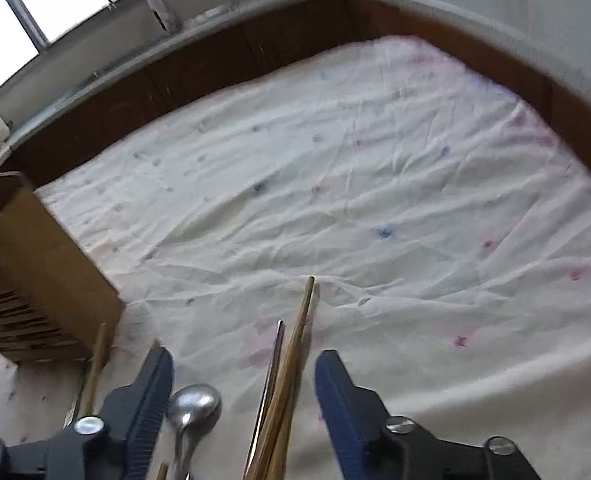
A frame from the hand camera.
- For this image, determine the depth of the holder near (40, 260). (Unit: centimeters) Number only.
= 19.5
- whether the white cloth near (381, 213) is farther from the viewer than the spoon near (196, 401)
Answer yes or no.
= yes
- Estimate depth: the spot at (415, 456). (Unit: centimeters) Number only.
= 6.7
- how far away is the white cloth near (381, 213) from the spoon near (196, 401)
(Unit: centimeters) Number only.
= 17.6
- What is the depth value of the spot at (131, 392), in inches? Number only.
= 3.4
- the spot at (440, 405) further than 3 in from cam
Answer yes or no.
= yes
